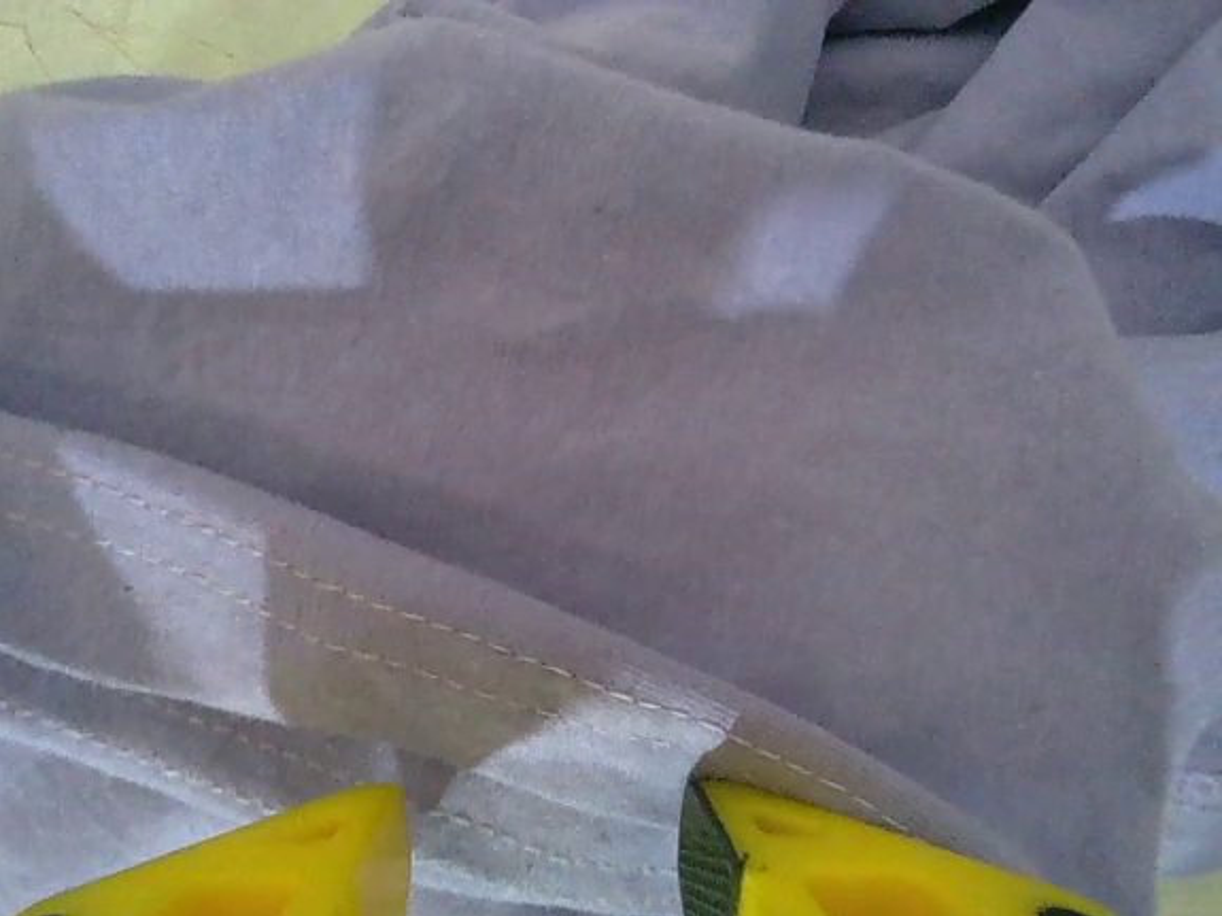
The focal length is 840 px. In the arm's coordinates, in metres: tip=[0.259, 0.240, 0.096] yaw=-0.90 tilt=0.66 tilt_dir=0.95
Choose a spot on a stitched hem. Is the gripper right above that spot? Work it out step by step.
Stitched hem: at (500, 659)
Where the gripper would land: (549, 824)
Offset right in the image: about -0.002 m
Offset up in the image: about 0.018 m
Image right, in the arm's axes = (cos(yaw), sin(yaw)) = (cos(-0.90), sin(-0.90)) = (0.622, -0.783)
Image up, in the arm's axes = (-sin(yaw), cos(yaw)) = (0.783, 0.622)
Move = offset right * image right + offset up * image up = -0.002 * (0.622, -0.783) + 0.018 * (0.783, 0.622) = (0.013, 0.013) m
Goal = tip + move = (0.259, 0.240) + (0.013, 0.013) = (0.272, 0.253) m
Distance to move = sqrt(0.013^2 + 0.013^2) = 0.018 m
Lined up (within 0.02 m)? 0.018 < 0.02, so yes
